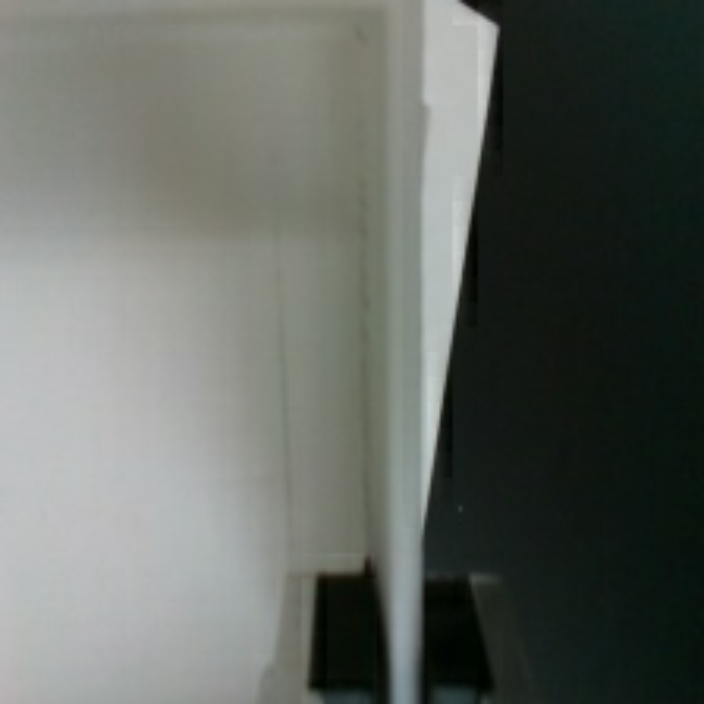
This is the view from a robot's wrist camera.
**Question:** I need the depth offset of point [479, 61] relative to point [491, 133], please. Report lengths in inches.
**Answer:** around -1 inch

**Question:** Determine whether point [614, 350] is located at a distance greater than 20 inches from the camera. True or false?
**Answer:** false

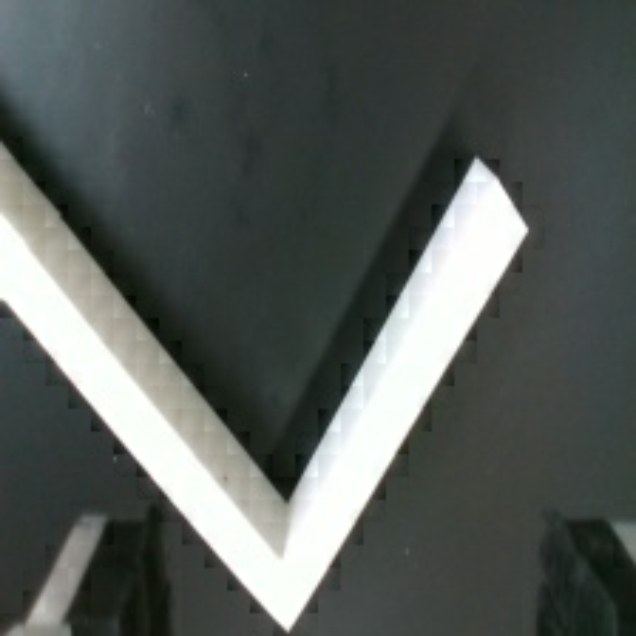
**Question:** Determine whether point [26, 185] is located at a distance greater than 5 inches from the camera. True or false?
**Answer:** true

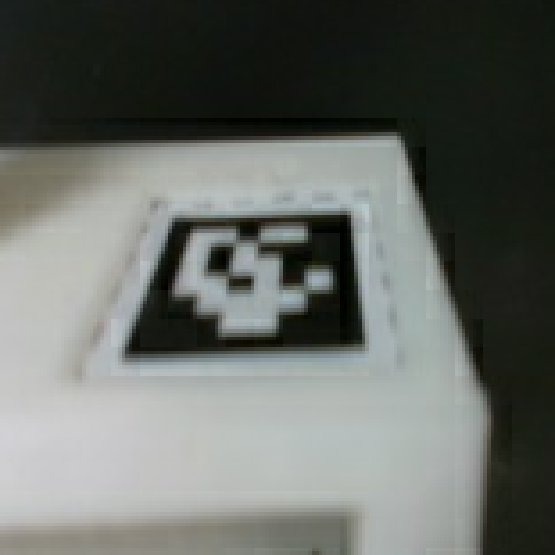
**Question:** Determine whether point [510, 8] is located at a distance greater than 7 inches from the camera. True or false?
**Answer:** false

